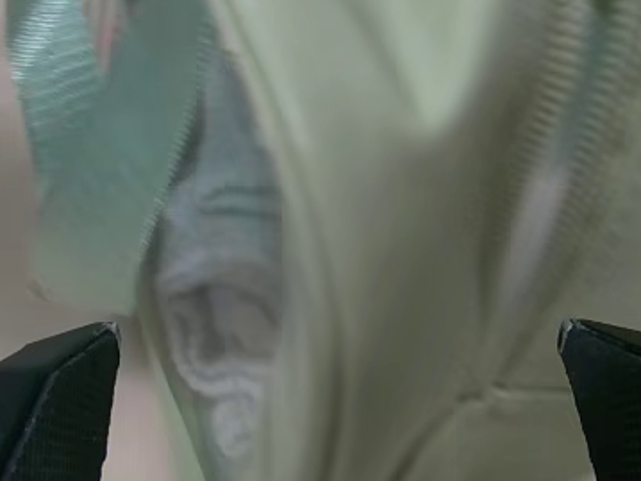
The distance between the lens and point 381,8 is 86 millimeters.
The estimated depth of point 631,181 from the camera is 94 millimeters.
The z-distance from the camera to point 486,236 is 97 millimeters.
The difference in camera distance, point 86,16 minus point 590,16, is 94 millimeters.
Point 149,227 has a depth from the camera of 154 millimeters.
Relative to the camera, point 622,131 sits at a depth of 88 millimeters.
